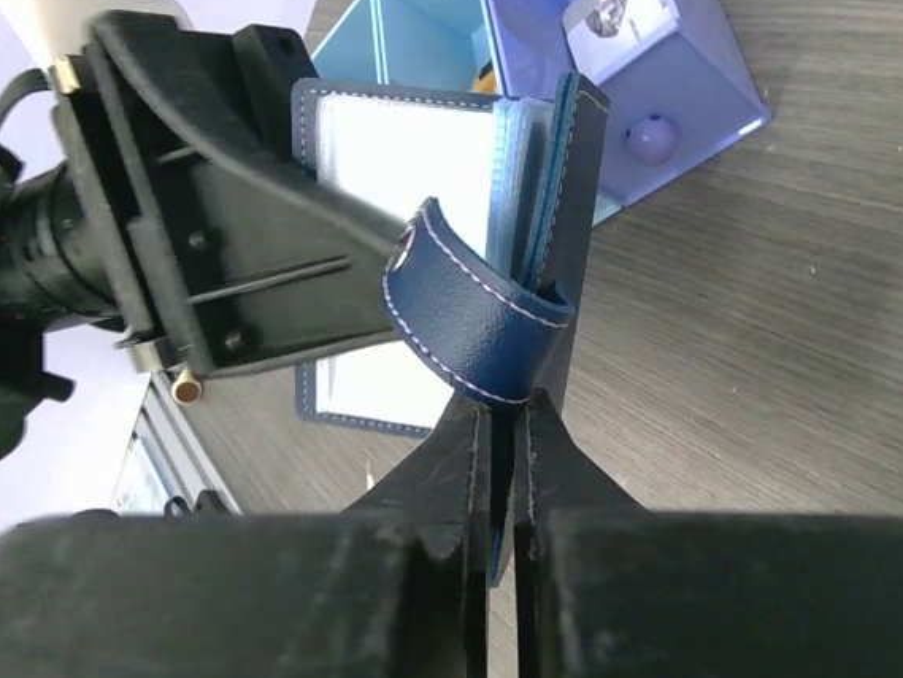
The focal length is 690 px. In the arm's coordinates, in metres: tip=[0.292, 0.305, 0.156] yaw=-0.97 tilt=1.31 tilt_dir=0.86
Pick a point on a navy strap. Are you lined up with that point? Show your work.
Navy strap: pixel (476, 326)
Where the gripper would land if it went straight down: (787, 458)
Gap right in the picture ≈ 0.024 m, ignoring height (the point only appears left of the landing spot because of the viewpoint)
Gap up in the picture ≈ 0.003 m
Picture right, in the arm's axes = (cos(yaw), sin(yaw)) = (cos(-0.97), sin(-0.97)) = (0.565, -0.825)
Picture up, in the arm's axes = (-sin(yaw), cos(yaw)) = (0.825, 0.565)
Move = gap right · picture right + gap up · picture up = 0.024 · (0.565, -0.825) + 0.003 · (0.825, 0.565) = (0.016, -0.018) m
Target = tip + move = (0.292, 0.305) + (0.016, -0.018) = (0.308, 0.287) m
Length of the move = √(0.016² + (-0.018)²) = 0.024 m
Lined up (within 0.02 m)? 0.024 ≥ 0.02, so no
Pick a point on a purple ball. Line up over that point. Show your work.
Purple ball: pixel (654, 135)
Where the gripper would land if it went straight down: (787, 458)
Gap right in the picture ≈ -0.016 m
Gap up in the picture ≈ 0.118 m
Picture right, in the arm's axes = (cos(yaw), sin(yaw)) = (cos(-0.97), sin(-0.97)) = (0.565, -0.825)
Picture up, in the arm's axes = (-sin(yaw), cos(yaw)) = (0.825, 0.565)
Move = gap right · picture right + gap up · picture up = -0.016 · (0.565, -0.825) + 0.118 · (0.825, 0.565) = (0.088, 0.080) m
Target = tip + move = (0.292, 0.305) + (0.088, 0.080) = (0.380, 0.385) m
Length of the move = √(0.088² + 0.080²) = 0.119 m
Lined up before the move (within 0.02 m)? 0.119 ≥ 0.02, so no
